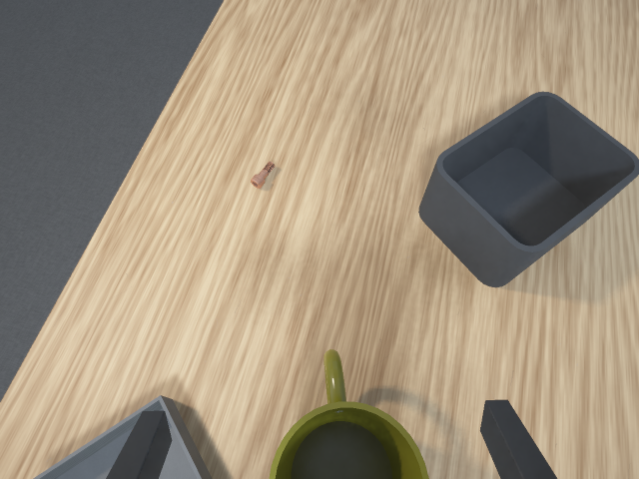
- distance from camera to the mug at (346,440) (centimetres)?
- 31.3 cm
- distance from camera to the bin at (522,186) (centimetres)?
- 40.9 cm
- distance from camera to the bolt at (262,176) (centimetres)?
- 41.0 cm
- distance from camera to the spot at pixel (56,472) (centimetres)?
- 29.6 cm
